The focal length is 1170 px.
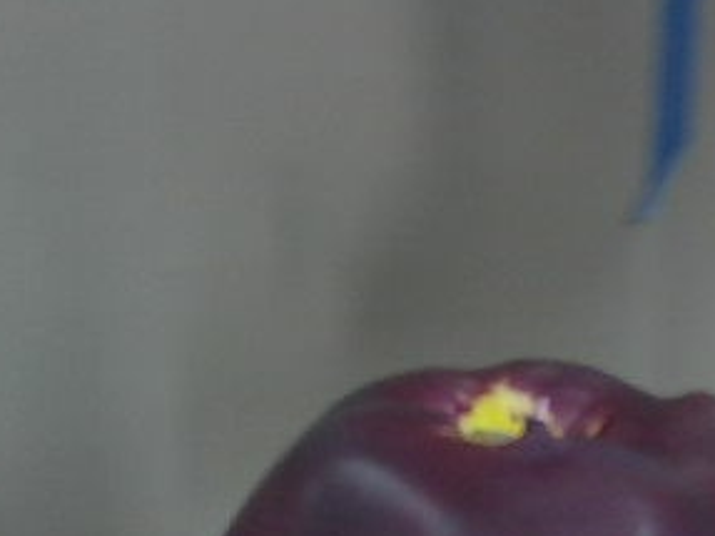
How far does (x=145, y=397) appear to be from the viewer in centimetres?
24.6

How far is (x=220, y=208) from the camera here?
24.7 cm

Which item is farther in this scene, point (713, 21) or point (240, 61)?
point (713, 21)

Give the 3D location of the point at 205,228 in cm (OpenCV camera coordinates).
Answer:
(-3.2, -0.8, 24.6)

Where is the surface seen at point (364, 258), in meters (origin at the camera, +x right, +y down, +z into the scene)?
(0.002, -0.002, 0.253)

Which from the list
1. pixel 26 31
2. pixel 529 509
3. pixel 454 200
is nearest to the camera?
pixel 529 509

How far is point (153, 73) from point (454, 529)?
0.135 meters

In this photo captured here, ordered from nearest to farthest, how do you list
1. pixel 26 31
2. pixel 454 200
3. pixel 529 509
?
pixel 529 509 → pixel 26 31 → pixel 454 200

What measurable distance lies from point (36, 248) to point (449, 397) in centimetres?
11.4

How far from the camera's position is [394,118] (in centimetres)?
25.2

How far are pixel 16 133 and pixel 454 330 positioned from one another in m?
0.101

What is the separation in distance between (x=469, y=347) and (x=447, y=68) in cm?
6.1

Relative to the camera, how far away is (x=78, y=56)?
9.39 inches

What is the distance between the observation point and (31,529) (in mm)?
244

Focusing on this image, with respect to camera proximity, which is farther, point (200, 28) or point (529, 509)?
point (200, 28)

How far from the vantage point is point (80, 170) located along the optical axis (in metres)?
0.240

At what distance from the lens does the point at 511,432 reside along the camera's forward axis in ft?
0.508

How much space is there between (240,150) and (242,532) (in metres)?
0.110

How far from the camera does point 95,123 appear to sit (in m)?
0.240

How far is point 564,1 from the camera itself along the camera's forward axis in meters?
0.258

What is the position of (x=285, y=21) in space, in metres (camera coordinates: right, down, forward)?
(-0.015, -0.051, 0.246)

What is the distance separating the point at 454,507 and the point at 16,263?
13.0 cm
